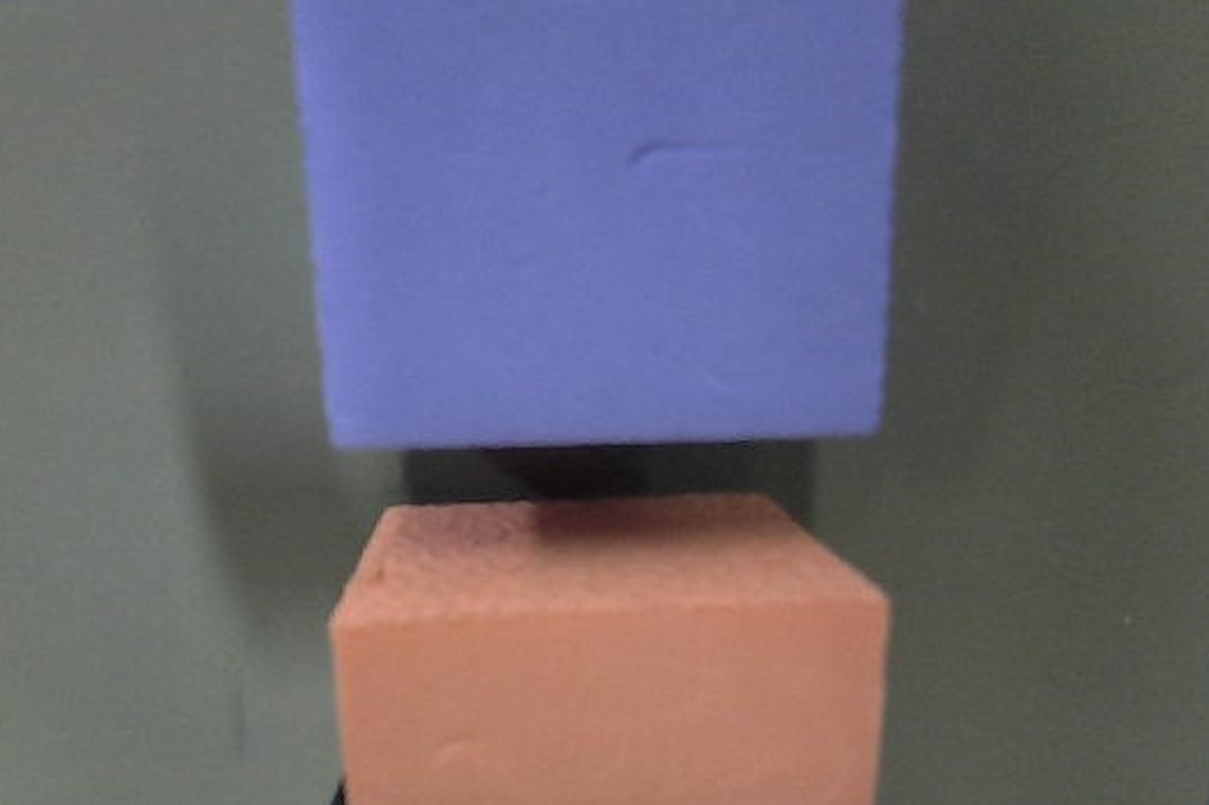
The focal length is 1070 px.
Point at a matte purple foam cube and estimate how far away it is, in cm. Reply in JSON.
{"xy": [599, 212], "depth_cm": 10.8}
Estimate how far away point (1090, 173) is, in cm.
16.9
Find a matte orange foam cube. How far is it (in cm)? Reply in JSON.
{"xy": [599, 751], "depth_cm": 11.2}
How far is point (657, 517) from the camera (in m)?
0.148
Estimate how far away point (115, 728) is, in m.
0.191
